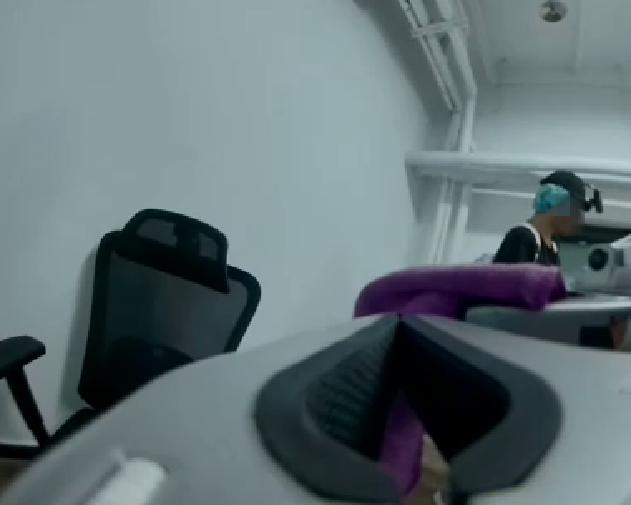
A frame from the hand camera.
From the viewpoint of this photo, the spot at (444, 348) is 8 centimeters away.
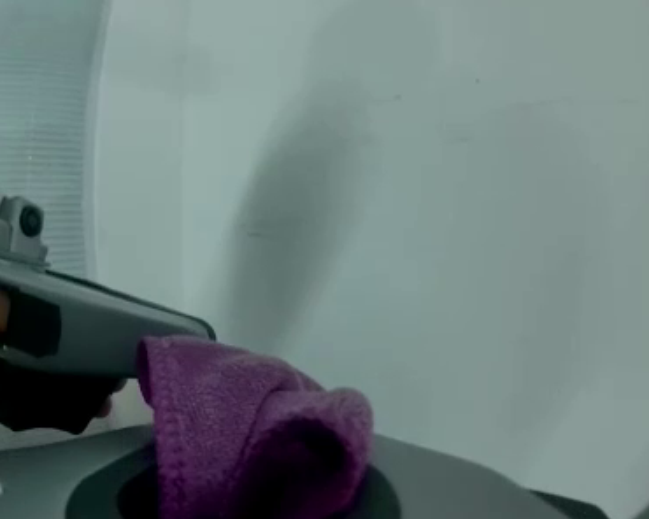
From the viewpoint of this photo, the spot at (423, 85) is 35 centimeters away.
